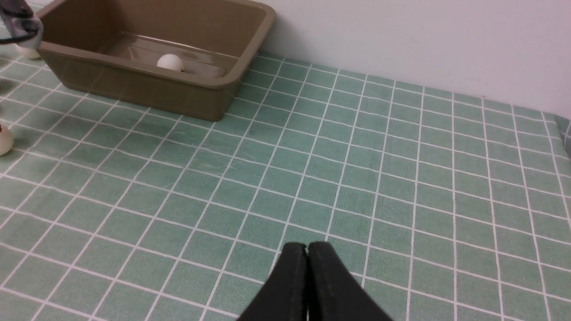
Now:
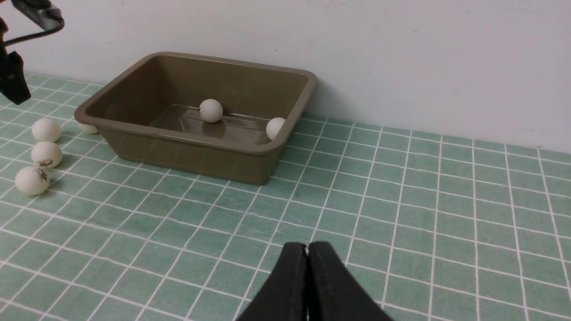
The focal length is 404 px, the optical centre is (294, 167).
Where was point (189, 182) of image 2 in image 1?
[139, 114]
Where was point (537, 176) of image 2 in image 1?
[479, 124]
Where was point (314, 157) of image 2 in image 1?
[269, 96]
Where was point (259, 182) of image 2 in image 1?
[213, 118]
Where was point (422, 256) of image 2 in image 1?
[366, 193]
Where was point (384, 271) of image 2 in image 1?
[331, 206]
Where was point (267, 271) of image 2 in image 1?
[219, 203]
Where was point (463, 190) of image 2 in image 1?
[410, 134]
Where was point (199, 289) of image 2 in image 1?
[149, 219]
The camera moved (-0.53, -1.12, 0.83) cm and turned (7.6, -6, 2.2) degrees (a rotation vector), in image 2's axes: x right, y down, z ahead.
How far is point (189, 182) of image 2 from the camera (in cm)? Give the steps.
In image 1: (139, 114)
Lens distortion: small
Without the rotation = (139, 114) rotated by (-7.6, 6, -2.2) degrees = (186, 174)
Disparity in y = 174 − 182 = -8 px, too small to triangulate
Depth by eye ≈ 59.4 cm
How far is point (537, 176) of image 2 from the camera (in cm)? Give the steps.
In image 1: (479, 124)
Lens distortion: small
Without the rotation = (479, 124) rotated by (-7.6, 6, -2.2) degrees = (531, 169)
Disparity in y = 169 − 176 = -7 px, too small to triangulate
Depth by eye ≈ 60.0 cm
